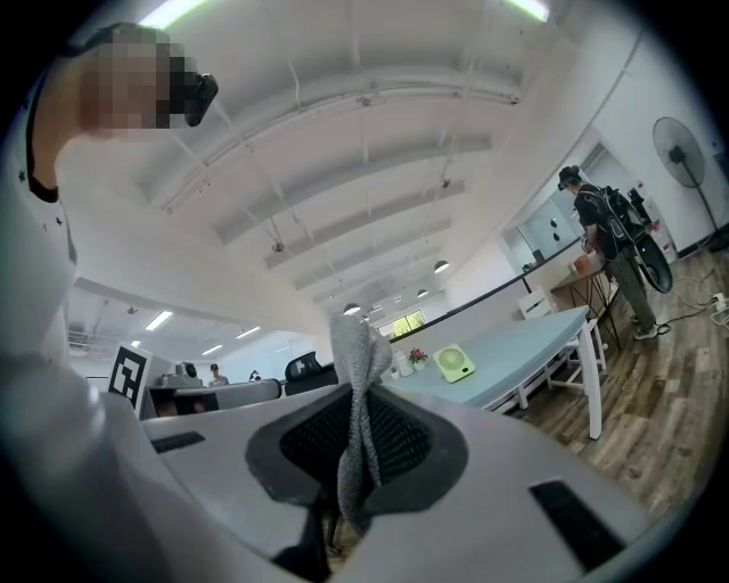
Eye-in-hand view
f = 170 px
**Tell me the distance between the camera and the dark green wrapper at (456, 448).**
I'd need a view that shows the dark green wrapper, and this one doesn't.

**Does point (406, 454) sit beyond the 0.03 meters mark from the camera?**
yes

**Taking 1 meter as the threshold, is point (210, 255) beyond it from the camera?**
yes

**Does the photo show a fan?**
yes

